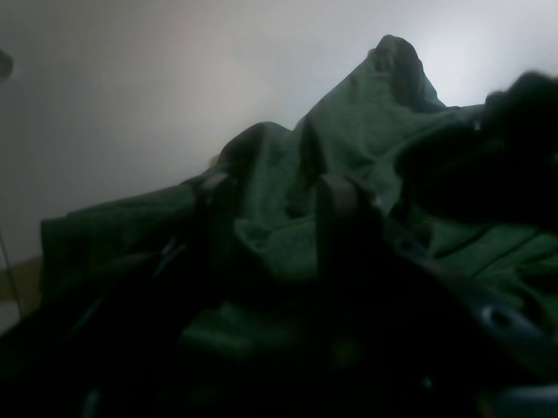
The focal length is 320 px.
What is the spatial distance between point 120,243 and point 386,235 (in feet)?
0.472

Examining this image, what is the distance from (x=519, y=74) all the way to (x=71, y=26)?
46.6 centimetres

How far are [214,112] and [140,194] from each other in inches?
3.24

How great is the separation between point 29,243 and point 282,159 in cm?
15.7

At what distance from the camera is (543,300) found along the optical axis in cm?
22.4

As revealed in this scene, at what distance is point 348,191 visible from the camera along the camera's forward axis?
95 mm

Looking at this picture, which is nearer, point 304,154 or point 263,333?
point 263,333

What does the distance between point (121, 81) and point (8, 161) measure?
3.41 inches

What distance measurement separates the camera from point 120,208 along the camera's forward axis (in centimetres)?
17.6

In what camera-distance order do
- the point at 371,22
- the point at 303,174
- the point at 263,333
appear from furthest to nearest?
the point at 371,22, the point at 303,174, the point at 263,333

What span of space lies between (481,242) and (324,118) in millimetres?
157

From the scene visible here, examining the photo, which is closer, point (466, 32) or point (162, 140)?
point (162, 140)

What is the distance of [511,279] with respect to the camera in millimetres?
226

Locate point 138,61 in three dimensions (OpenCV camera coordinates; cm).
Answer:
(-10.2, -10.8, 23.3)

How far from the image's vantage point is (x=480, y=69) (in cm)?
35.6

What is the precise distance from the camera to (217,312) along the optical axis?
0.167 m

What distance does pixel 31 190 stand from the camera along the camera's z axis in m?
0.182

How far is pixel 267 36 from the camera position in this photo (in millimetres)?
279

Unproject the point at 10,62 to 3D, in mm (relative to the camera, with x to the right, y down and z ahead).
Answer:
(-173, -95, 206)

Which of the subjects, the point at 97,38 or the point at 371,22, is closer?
the point at 97,38

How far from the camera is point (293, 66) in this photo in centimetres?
27.5

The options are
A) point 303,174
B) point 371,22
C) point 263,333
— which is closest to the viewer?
point 263,333

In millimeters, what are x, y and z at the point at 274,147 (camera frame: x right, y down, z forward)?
(-3, -43, 220)
